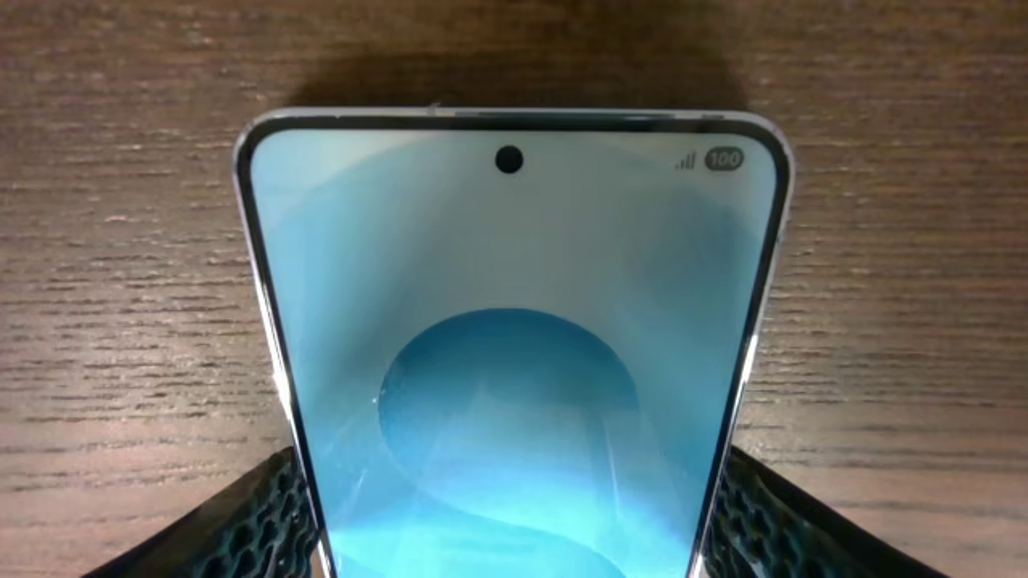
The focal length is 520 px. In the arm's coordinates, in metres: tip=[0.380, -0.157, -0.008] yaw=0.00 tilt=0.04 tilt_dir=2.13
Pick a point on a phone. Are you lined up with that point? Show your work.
Phone: pixel (511, 256)
Going straight down, the gripper lands at: (510, 474)
Gap right in the picture ≈ 0.000 m
Gap up in the picture ≈ 0.047 m
Picture right, in the arm's axes = (cos(yaw), sin(yaw)) = (cos(0.00), sin(0.00)) = (1.000, 0.000)
Picture up, in the arm's axes = (-sin(yaw), cos(yaw)) = (0.000, 1.000)
Move = gap right × picture right + gap up × picture up = 0.000 × (1.000, 0.000) + 0.047 × (0.000, 1.000) = (0.000, 0.047) m
Target = tip + move = (0.380, -0.157) + (0.000, 0.047) = (0.380, -0.110) m
Length of the move = √(0.000² + 0.047²) = 0.047 m
Lined up (within 0.02 m)? 0.047 ≥ 0.02, so no
